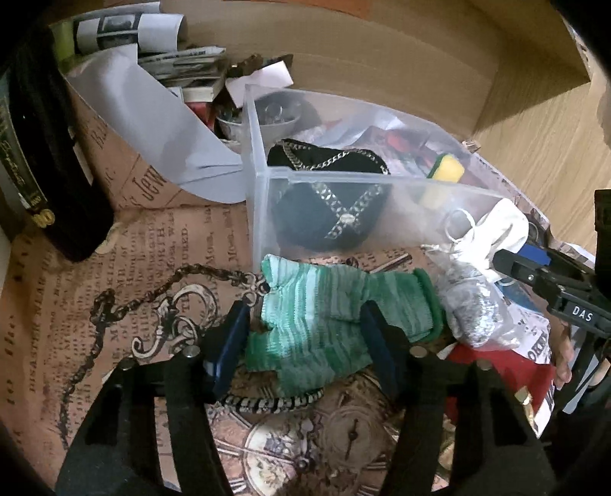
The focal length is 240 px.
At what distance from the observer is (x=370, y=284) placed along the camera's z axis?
132mm

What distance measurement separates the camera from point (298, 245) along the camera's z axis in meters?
0.145

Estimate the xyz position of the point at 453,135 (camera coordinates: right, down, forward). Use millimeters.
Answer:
(318, -240, 389)

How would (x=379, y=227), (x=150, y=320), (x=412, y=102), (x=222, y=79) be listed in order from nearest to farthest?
1. (x=150, y=320)
2. (x=379, y=227)
3. (x=222, y=79)
4. (x=412, y=102)

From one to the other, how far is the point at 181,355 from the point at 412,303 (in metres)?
0.124

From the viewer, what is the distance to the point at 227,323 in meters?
0.091

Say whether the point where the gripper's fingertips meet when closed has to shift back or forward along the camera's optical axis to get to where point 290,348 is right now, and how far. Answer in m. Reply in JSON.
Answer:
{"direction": "back", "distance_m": 0.026}

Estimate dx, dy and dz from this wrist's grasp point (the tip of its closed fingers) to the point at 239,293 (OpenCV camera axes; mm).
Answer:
(-41, -6, 10)

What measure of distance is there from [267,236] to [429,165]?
10.86 inches

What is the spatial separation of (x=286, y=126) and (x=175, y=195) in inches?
6.03

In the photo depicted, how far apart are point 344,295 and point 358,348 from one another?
0.029 metres

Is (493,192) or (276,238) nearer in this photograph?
(276,238)

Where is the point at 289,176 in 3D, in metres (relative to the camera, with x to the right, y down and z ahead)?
(-0.007, -0.030, 0.095)

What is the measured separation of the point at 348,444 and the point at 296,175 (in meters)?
0.135

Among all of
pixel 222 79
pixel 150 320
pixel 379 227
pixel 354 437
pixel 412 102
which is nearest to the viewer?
pixel 354 437

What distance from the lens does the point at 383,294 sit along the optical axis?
130 millimetres

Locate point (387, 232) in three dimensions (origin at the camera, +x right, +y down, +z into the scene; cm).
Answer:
(5.8, -1.0, 16.0)

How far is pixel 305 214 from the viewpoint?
120 millimetres

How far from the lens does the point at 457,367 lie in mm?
65

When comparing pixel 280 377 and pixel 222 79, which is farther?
pixel 222 79

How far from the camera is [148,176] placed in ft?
0.430

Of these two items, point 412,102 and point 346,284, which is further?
point 412,102

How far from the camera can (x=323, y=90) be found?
0.968 feet

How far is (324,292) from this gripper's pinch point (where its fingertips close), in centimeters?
1.8

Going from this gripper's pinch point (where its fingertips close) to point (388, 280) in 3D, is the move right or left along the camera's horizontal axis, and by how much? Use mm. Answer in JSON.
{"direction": "right", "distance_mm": 51}

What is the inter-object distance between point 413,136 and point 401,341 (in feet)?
0.960

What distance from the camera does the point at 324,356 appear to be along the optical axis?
0.344ft
